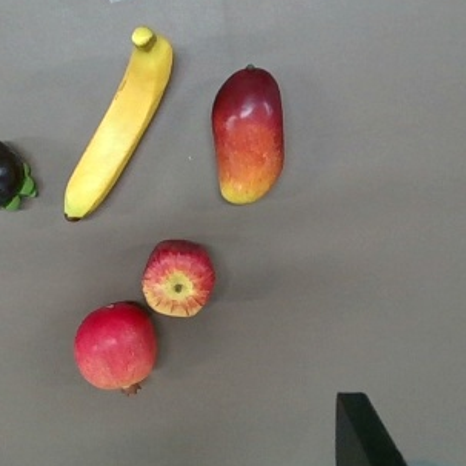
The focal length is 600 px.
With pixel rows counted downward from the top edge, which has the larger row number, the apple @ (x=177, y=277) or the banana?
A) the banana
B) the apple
B) the apple
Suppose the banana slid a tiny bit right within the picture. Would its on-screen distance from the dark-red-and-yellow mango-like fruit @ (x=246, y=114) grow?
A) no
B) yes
A) no
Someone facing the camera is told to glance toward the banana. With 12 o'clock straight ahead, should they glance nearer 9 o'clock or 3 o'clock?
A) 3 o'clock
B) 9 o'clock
A) 3 o'clock
